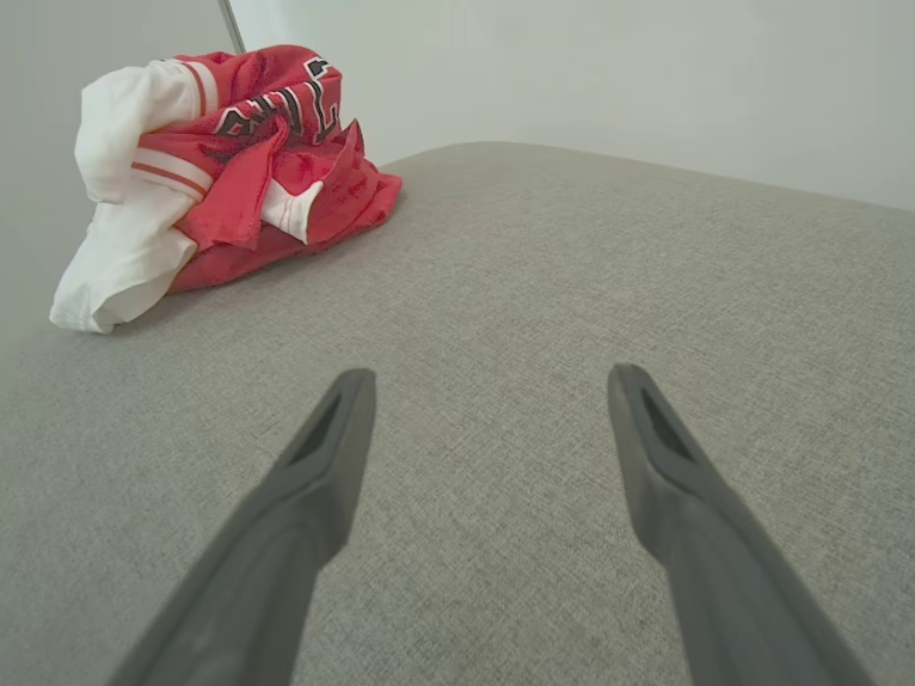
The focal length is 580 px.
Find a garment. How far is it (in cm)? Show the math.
Position in the image: (217, 152)
Edges: (154, 63), (235, 277)
Size in the image = √((235 - 154)² + (277 - 63)²) = 229 px
Actual size ≈ 13.3 cm
Depth = focal length · actual size / size in the image = 580 · 13.3 / 229 = 33.7 cm
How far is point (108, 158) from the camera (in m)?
0.295
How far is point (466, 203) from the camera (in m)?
0.392
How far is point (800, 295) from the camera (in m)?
0.241
